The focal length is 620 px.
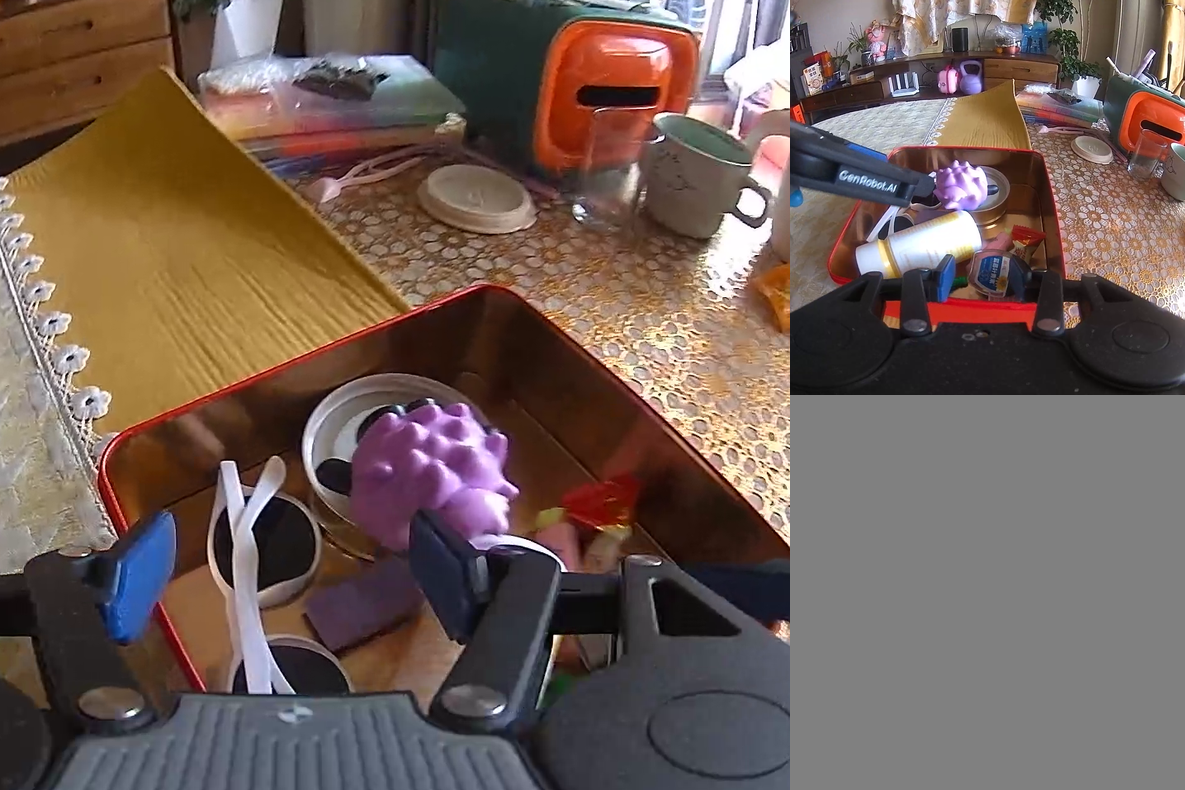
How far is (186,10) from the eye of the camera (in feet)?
4.004

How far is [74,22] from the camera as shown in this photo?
108.8cm

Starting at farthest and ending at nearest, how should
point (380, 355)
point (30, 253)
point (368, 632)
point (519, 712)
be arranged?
point (30, 253), point (380, 355), point (368, 632), point (519, 712)

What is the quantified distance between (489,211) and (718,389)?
7.60 inches

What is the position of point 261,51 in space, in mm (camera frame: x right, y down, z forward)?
(-324, -911, 1431)

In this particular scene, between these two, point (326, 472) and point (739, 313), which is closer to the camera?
point (326, 472)

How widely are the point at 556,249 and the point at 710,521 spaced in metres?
0.241

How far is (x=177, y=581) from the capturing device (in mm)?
216

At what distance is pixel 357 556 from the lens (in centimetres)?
22.2

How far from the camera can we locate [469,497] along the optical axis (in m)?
0.180

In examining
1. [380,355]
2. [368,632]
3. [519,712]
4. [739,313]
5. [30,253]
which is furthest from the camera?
[739,313]

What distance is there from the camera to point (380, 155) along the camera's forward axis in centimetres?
45.2

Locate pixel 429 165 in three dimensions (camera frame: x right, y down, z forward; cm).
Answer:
(3.1, -17.9, 46.5)

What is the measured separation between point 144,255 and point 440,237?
192 millimetres

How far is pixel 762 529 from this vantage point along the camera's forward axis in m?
0.191

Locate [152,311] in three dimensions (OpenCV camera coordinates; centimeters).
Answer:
(-13.4, -4.6, 32.2)

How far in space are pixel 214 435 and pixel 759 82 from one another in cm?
268.4

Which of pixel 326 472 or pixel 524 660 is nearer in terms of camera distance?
pixel 524 660

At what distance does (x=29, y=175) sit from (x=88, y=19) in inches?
41.25

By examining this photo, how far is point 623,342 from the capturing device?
0.346 m

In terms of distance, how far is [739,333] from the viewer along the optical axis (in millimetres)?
363

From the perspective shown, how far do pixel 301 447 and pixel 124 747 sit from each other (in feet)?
0.673
